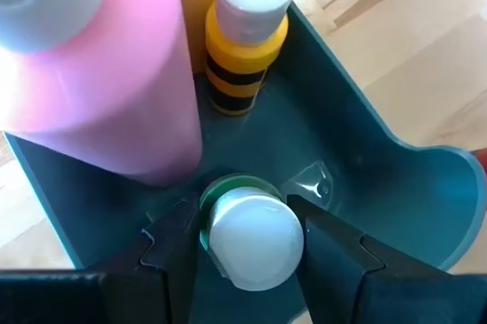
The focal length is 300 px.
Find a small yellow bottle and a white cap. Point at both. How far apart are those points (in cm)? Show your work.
Small yellow bottle: at (244, 29), depth ≈ 10.6 cm
White cap: at (255, 227), depth ≈ 7.9 cm
Difference across the image ≈ 6.4 cm
Depth difference = 10.6 - 7.9 = 2.7 cm
Total distance = sqrt(difference across the image^2 + depth difference^2) = sqrt(6.4^2 + 2.7^2) = 6.9 cm
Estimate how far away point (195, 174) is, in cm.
18.5
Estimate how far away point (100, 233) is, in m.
0.13
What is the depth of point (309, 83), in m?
0.17
